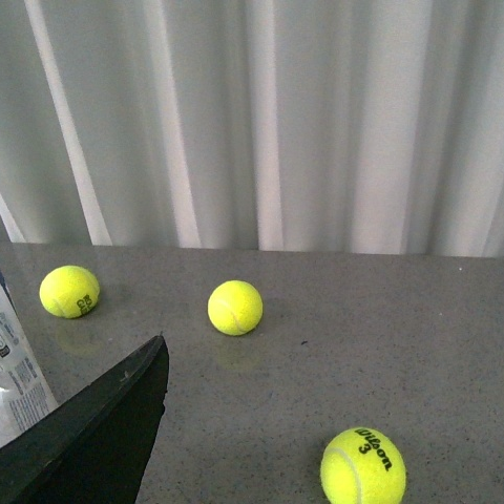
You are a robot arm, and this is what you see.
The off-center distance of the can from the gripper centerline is 21 cm to the left.
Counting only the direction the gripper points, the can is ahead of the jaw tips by 12 cm.
